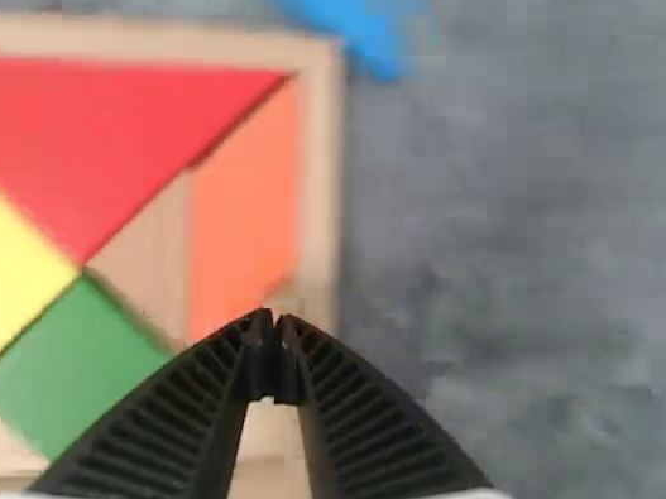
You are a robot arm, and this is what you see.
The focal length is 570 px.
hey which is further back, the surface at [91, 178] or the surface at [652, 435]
the surface at [652, 435]

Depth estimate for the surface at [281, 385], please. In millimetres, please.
117 mm

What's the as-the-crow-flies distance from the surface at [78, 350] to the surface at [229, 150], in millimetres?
61 mm

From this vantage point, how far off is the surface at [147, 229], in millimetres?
142 mm

